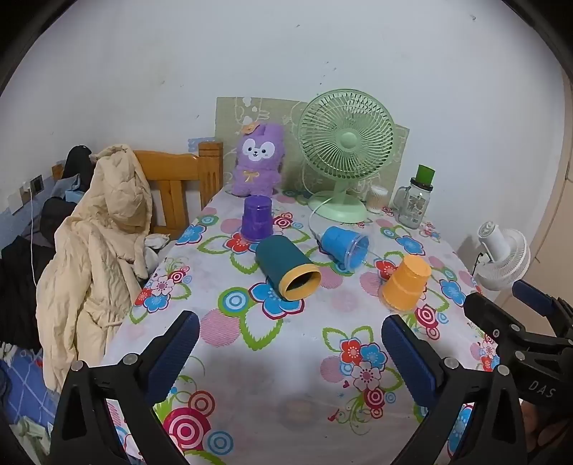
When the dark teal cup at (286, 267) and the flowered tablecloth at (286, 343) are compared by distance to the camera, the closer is the flowered tablecloth.
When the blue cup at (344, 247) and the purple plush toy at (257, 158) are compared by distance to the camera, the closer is the blue cup.
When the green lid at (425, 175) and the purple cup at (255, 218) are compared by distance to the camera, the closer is the purple cup.
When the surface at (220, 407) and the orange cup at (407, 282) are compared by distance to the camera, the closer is the surface at (220, 407).
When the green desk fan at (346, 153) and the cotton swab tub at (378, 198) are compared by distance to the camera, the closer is the green desk fan.
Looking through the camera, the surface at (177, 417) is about 16.2cm away.
